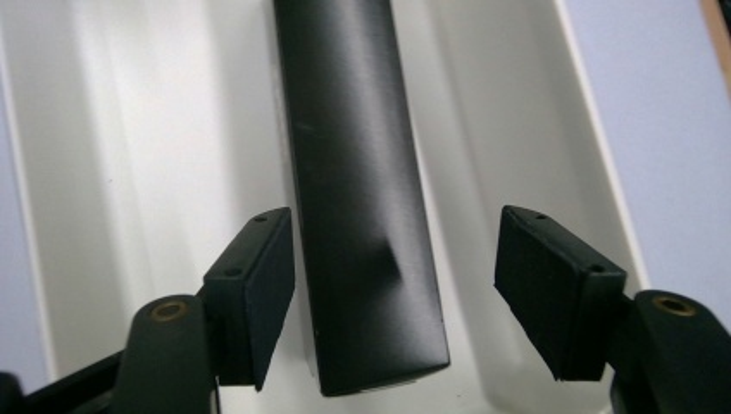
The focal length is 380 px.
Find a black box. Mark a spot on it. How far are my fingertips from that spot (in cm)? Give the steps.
Where the fingertips would meet: pixel (394, 228), depth ≈ 11.2 cm
Black box: pixel (362, 173), depth ≈ 13.8 cm
Forward = object depth - fingertip depth = 13.8 - 11.2 = 2.6 cm
Right of the fingertips ≈ -1.0 cm
Down from the fingertips ≈ -1.9 cm
Distance = sqrt(forward^2 + right^2 + down^2) = sqrt(2.6^2 + (-1.0)^2 + (-1.9)^2) = 3.4 cm
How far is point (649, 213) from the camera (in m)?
0.256
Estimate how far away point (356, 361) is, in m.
0.129
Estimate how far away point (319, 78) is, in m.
0.139
